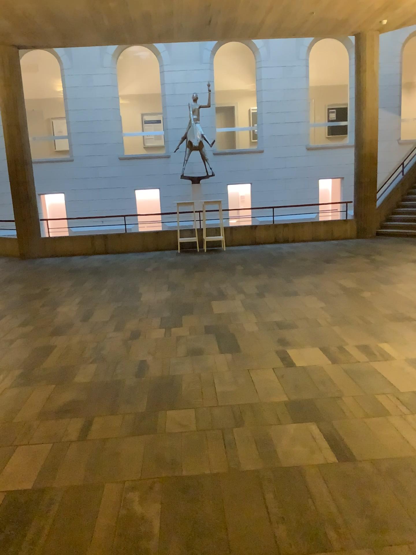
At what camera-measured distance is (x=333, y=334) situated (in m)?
4.59

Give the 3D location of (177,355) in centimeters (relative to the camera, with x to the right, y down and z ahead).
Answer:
(-27, 78, 425)

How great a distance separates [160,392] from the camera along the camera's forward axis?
350 cm

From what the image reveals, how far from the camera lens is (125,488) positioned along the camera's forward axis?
240 cm

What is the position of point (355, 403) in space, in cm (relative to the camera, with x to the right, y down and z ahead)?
(102, 91, 316)

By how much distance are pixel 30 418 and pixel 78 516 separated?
3.78 feet

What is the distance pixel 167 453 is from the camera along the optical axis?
2.70 meters

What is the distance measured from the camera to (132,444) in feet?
9.18

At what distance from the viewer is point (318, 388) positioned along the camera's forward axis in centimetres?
343

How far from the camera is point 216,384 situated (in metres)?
3.62

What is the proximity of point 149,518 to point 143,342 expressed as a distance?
2527 millimetres

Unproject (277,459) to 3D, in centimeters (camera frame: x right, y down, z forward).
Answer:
(39, 106, 258)

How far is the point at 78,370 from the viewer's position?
397cm

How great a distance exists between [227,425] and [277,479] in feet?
2.06

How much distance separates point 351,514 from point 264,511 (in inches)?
15.8

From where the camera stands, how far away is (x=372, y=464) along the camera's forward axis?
98.3 inches
